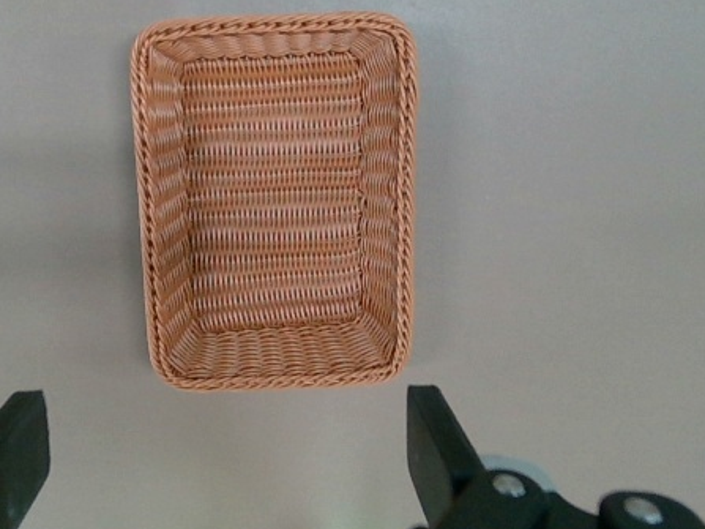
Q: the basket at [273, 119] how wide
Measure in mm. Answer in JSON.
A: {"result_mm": 243}
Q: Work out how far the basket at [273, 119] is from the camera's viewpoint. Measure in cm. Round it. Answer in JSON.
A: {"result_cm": 59}
